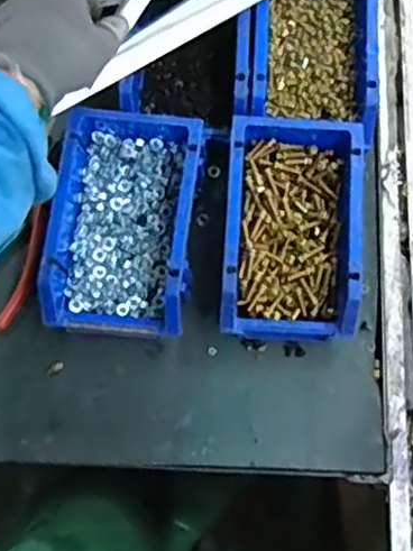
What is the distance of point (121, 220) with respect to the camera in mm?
506

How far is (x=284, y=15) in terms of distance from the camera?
543 mm

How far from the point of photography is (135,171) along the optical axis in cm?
51.4

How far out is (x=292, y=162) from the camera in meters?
0.502

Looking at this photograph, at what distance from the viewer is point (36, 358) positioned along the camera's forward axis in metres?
0.523

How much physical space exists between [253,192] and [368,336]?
14.8cm

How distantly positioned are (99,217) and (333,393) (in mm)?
226

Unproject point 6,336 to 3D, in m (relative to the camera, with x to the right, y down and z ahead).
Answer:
(-0.154, 0.045, 0.528)

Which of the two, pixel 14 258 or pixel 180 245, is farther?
pixel 14 258

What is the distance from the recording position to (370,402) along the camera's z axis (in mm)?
503

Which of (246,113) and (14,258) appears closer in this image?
(246,113)

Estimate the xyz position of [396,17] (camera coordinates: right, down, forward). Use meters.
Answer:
(0.185, -0.251, 0.600)

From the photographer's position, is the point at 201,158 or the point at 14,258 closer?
the point at 201,158

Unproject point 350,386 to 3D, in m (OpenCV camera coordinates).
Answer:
(0.112, 0.086, 0.508)

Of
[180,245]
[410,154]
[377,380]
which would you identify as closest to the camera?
[180,245]

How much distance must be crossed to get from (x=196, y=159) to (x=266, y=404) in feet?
0.640

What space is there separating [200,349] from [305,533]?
0.726 metres

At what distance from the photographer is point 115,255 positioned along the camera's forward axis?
504mm

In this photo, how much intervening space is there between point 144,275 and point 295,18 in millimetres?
257

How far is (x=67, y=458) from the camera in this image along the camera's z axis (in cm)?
51.2

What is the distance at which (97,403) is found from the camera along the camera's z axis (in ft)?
1.695

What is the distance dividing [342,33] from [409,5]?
120 mm

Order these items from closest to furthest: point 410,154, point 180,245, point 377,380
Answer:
point 180,245 < point 377,380 < point 410,154
